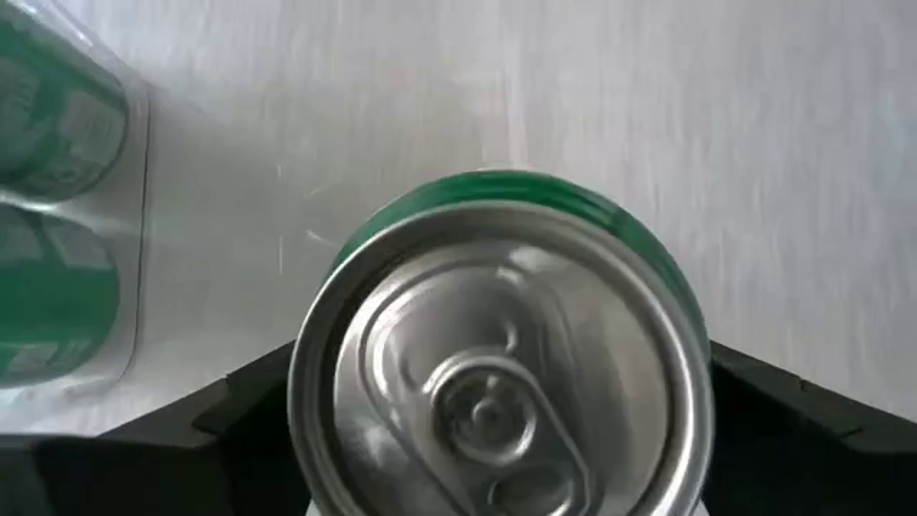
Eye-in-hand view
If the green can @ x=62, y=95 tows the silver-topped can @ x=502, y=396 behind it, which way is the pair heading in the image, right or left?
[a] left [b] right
[a]

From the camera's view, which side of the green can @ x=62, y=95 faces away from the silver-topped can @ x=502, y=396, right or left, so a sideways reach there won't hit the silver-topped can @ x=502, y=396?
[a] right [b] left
[b]

